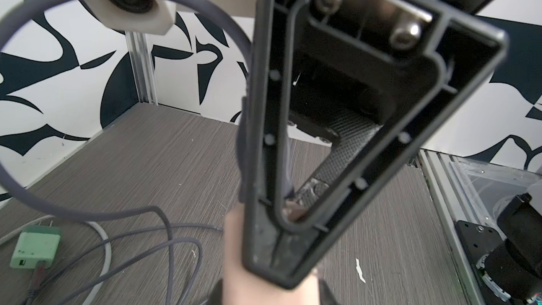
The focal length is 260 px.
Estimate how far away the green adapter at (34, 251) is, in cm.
34.7
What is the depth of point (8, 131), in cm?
42.6
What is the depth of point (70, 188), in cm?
44.8
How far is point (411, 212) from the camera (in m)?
0.502
